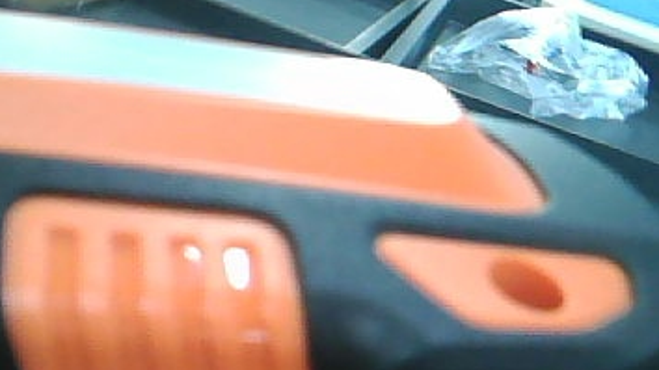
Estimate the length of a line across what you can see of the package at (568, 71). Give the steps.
Actual size ≈ 29.6 cm
Edge pixels: (468, 28), (644, 105)
Apparent size = √((644 − 468)² + (105 − 28)²) = 192 px
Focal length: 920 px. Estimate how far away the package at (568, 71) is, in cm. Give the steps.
Depth = focal length × actual size / apparent size = 920 × 29.6 / 192 = 141.8 cm
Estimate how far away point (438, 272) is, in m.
0.062
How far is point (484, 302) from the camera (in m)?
0.060
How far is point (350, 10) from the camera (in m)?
1.524
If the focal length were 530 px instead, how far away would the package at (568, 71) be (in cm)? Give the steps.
Depth = focal length × actual size / apparent size = 530 × 29.6 / 192 = 81.7 cm
